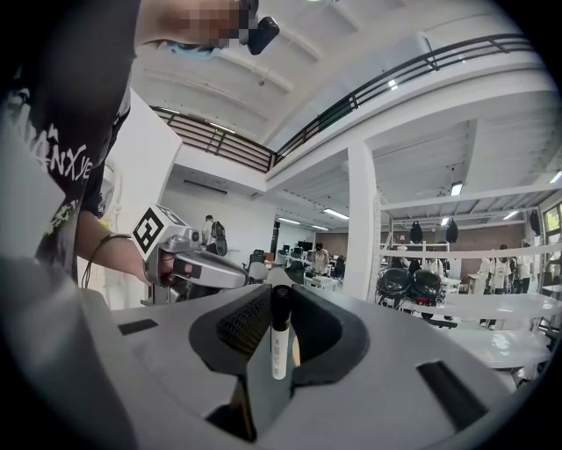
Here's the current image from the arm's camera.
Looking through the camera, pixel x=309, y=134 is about 254 centimeters away.
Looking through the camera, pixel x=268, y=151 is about 362 centimeters away.
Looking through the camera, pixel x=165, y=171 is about 106 centimeters away.
